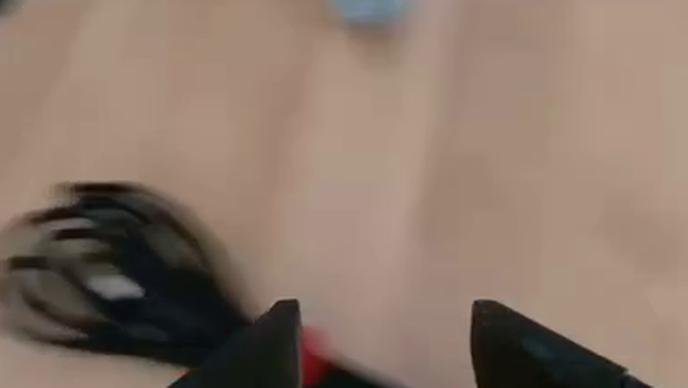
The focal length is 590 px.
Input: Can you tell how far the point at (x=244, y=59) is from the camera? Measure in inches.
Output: The point at (x=244, y=59) sits about 8.6 in away.
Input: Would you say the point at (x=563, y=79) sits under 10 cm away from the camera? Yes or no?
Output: No.
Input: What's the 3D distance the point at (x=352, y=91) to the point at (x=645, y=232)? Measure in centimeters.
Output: Roughly 10.8 cm in a straight line.
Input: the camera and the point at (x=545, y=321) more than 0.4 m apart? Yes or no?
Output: No.
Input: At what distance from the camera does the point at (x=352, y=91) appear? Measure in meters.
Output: Close to 0.212 m.
